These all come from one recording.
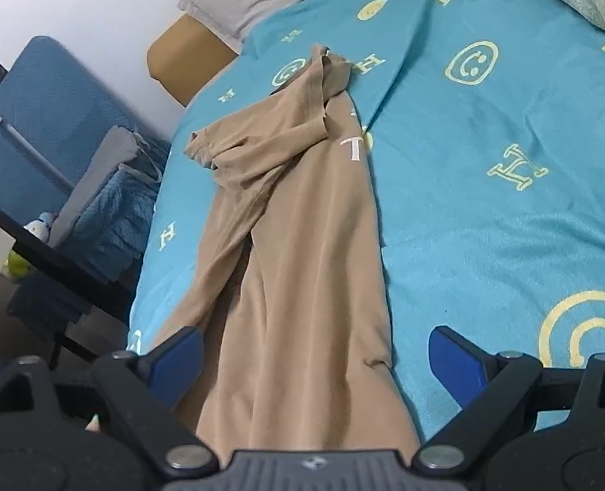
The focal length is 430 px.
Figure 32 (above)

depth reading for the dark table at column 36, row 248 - 866 mm
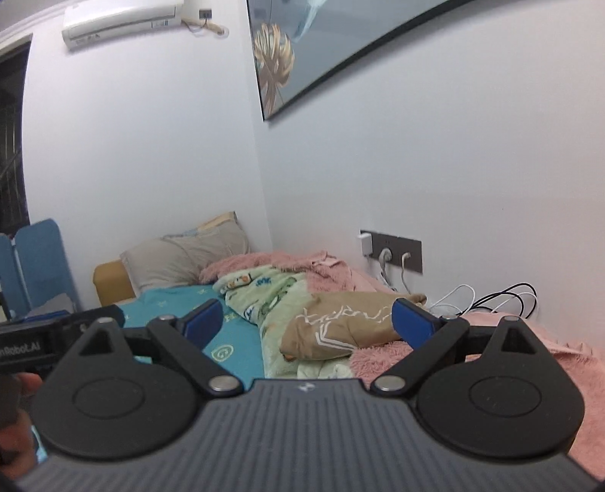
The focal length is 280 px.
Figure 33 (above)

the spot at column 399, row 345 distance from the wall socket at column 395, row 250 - 422 mm
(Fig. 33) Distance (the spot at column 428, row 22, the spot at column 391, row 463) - 683 mm
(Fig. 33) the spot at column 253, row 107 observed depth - 1526 mm
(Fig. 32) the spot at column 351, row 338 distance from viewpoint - 294 mm
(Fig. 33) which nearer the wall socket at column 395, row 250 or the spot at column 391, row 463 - the spot at column 391, row 463
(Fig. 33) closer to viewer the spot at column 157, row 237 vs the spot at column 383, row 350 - the spot at column 383, row 350
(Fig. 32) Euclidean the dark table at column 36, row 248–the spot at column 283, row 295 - 794 mm
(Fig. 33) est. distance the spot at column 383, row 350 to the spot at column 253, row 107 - 1568 mm
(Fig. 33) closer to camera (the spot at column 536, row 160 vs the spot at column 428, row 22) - the spot at column 536, row 160
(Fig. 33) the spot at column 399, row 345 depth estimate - 363 mm
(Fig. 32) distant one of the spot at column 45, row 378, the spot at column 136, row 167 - the spot at column 136, row 167
